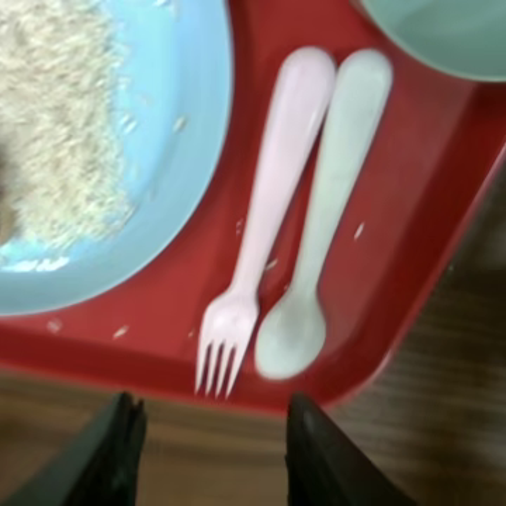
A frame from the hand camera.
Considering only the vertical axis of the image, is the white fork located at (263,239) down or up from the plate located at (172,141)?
down

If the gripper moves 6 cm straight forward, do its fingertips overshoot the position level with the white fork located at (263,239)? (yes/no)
No.

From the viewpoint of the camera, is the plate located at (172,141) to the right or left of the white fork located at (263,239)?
left

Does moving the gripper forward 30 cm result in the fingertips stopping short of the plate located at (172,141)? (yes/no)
No.

